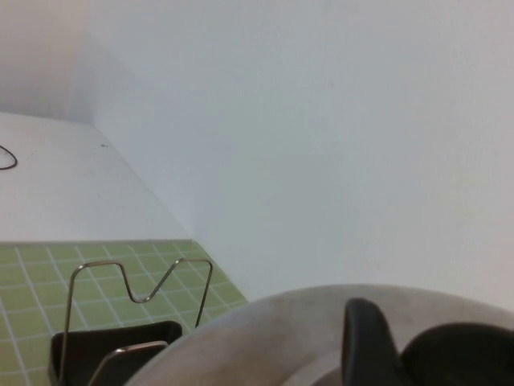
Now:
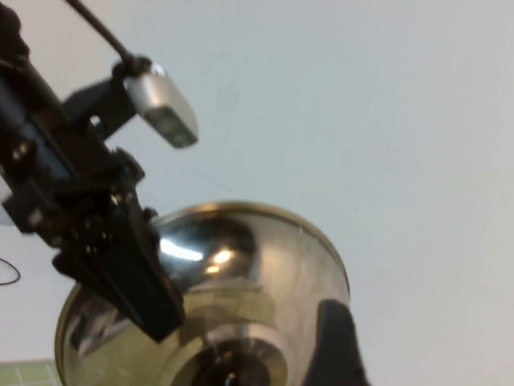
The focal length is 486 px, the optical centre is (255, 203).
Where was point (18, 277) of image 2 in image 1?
[15, 162]
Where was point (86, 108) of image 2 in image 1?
moved
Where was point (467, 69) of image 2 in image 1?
out of view
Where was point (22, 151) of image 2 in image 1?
out of view
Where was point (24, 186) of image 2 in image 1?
moved
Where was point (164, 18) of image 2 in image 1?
out of view
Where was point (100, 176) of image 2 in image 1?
moved
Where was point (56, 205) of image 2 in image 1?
moved
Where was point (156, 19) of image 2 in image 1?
out of view
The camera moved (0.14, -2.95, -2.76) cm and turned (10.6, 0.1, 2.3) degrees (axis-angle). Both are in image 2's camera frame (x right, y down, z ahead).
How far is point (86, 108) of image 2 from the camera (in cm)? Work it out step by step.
Same point in image 1: it moved, so can't triangulate
Estimated depth ≈ 27.6 cm
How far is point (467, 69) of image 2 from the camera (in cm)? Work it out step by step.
Same point in image 1: out of view, so can't triangulate
Estimated depth ≈ 56.9 cm
